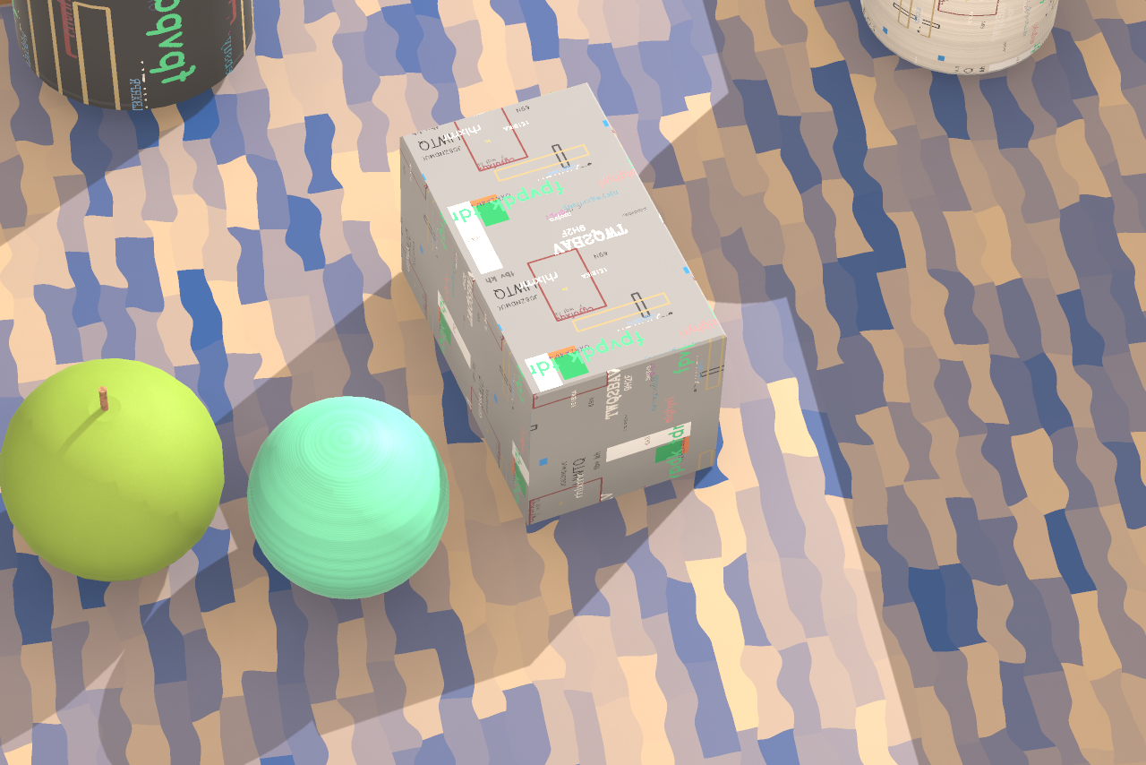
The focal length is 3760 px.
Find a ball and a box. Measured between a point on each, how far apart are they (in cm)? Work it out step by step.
Ball: pixel (348, 497), depth ≈ 120.7 cm
Box: pixel (560, 302), depth ≈ 124.1 cm
Offset across the image ≈ 9.3 cm
Depth offset = 124.1 − 120.7 = 3.4 cm
Distance = √(offset across the image² + depth offset²) = √(9.3² + 3.4²) = 9.9 cm
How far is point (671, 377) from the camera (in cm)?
124.0
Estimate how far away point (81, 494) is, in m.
1.208
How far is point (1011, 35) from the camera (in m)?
1.388
